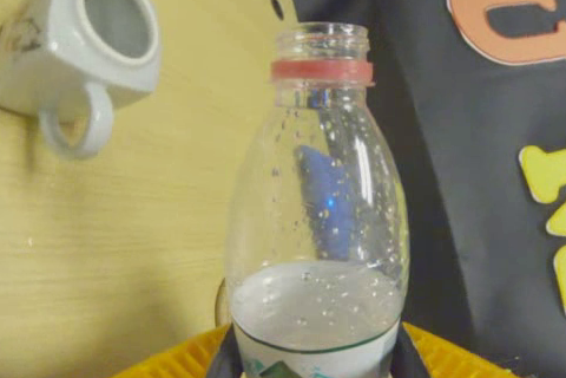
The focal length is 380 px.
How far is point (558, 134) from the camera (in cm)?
59.9
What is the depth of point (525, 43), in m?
0.69
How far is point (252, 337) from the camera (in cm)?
10.4
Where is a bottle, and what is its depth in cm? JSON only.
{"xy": [316, 235], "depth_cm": 9.8}
